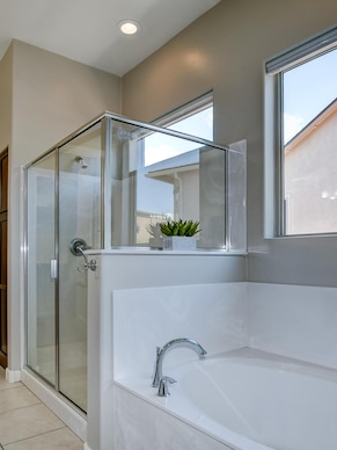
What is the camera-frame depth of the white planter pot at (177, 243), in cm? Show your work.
Edges: (162, 243), (196, 243)
Physical size across the view: about 20.2 cm
Apparent size = 196 - 162 = 34 px
Focal length: about 360 px
Distance from the camera = focal length * physical size / apparent size = 360 * 20.2 / 34 = 213.9 cm
